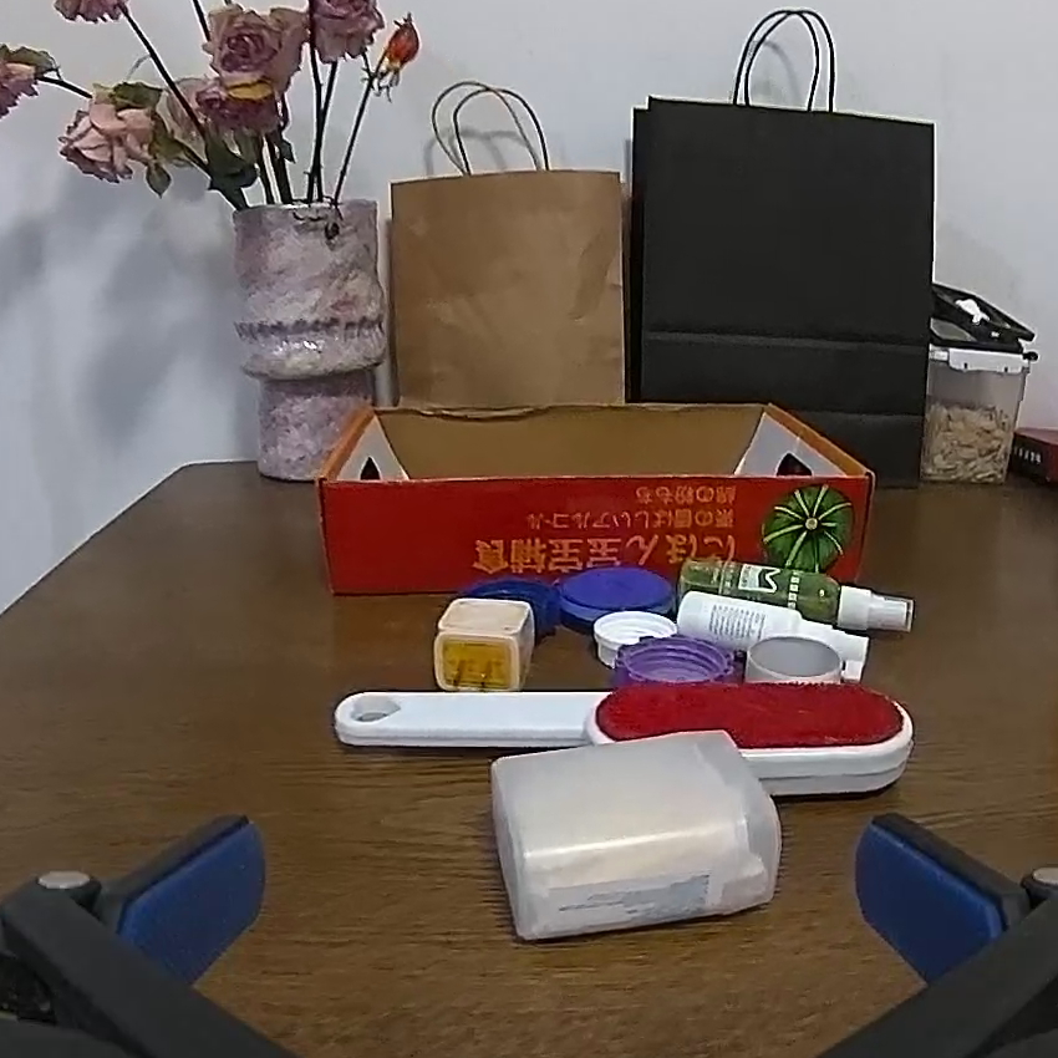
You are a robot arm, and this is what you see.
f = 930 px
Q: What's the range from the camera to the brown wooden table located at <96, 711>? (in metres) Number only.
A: 0.415
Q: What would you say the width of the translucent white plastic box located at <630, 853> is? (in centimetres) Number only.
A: 8.9
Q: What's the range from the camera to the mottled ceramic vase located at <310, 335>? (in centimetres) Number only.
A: 72.8
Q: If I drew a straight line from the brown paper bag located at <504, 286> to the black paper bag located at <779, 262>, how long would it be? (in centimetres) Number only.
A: 23.7
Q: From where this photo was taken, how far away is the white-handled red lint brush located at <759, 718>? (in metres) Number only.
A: 0.360
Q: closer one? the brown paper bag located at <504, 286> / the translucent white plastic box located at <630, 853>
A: translucent white plastic box
